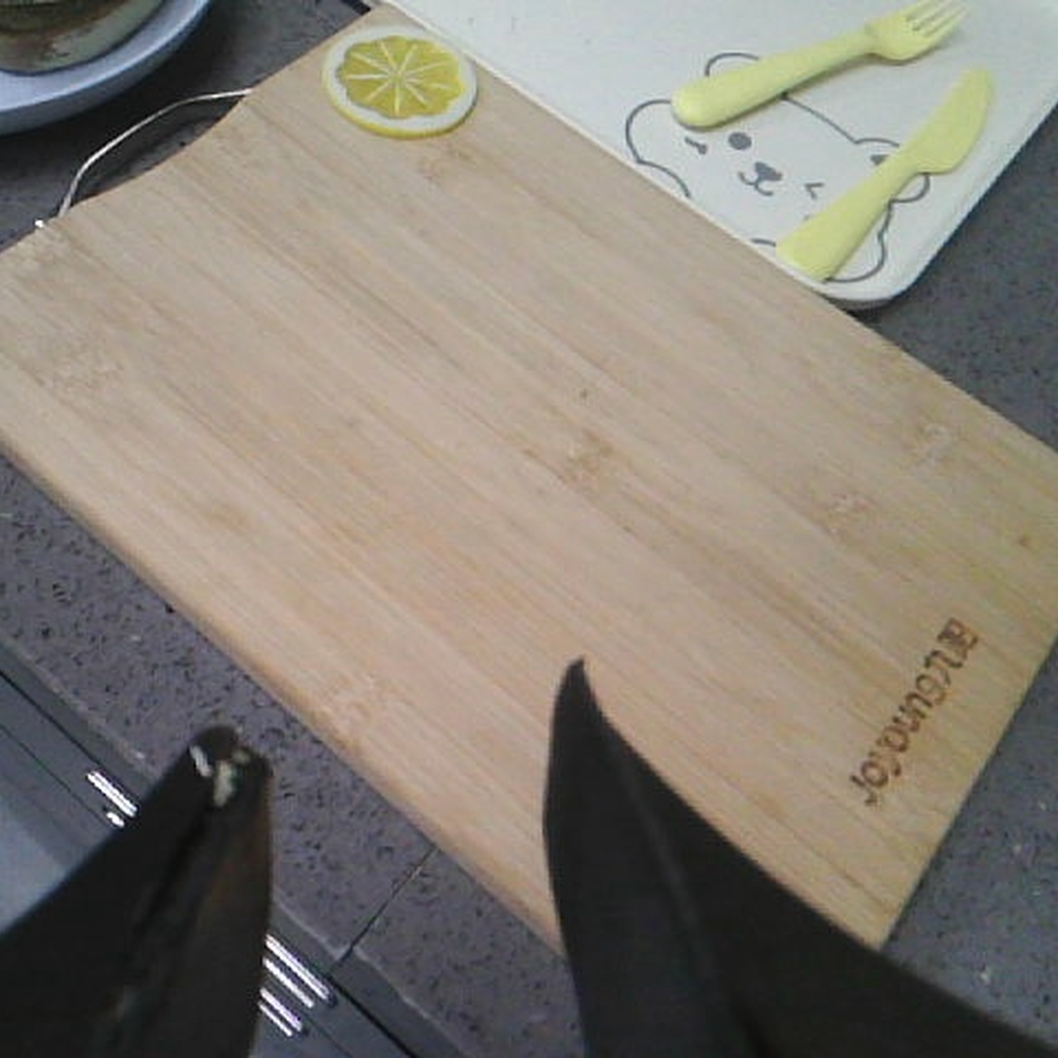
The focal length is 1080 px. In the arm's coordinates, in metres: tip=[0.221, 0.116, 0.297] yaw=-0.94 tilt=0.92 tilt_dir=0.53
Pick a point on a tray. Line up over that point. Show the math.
Tray: pixel (596, 60)
Spot straight below the gripper: (318, 1013)
Gap right in the image ≈ 0.107 m
Gap up in the image ≈ 0.363 m
Image right, in the arm's axes = (cos(yaw), sin(yaw)) = (cos(-0.94), sin(-0.94)) = (0.590, -0.808)
Image up, in the arm's axes = (-sin(yaw), cos(yaw)) = (0.808, 0.590)
Move = gap right × image right + gap up × image up = 0.107 × (0.590, -0.808) + 0.363 × (0.808, 0.590) = (0.356, 0.128) m
Goal = tip + move = (0.221, 0.116) + (0.356, 0.128) = (0.577, 0.244) m
Distance to move = √(0.356² + 0.128²) = 0.378 m
Lined up already (within 0.02 m)? 0.378 ≥ 0.02, so no
